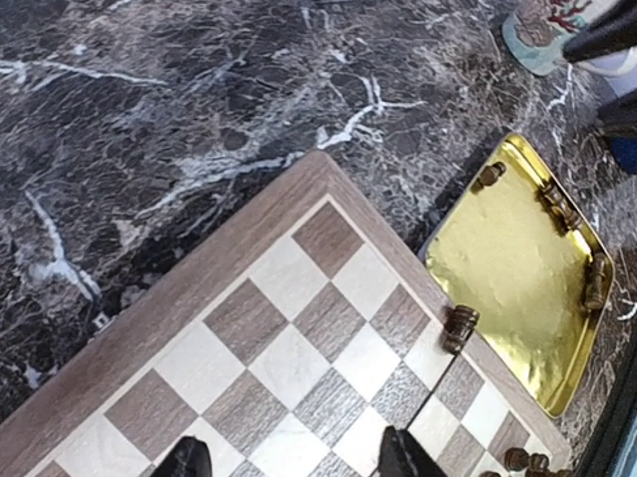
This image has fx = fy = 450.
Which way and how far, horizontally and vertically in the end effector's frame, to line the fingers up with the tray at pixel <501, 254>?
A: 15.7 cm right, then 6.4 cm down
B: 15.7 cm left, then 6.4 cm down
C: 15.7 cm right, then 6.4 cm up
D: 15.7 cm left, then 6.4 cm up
A
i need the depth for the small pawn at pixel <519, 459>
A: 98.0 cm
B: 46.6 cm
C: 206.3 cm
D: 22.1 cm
D
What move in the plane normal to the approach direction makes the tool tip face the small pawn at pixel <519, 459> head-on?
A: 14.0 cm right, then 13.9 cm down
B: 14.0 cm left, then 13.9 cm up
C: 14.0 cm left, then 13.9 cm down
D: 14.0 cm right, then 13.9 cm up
A
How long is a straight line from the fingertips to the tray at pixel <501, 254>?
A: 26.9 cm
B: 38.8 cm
A
